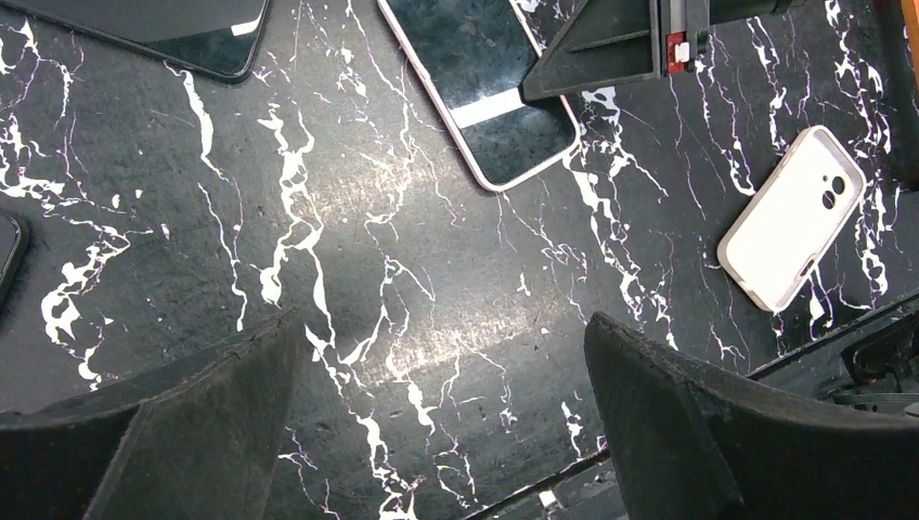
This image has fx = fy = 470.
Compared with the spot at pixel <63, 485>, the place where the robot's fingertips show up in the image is higher.
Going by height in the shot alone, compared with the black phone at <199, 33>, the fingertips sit lower.
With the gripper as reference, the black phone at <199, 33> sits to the left.
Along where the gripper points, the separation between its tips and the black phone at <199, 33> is 18.2 cm.
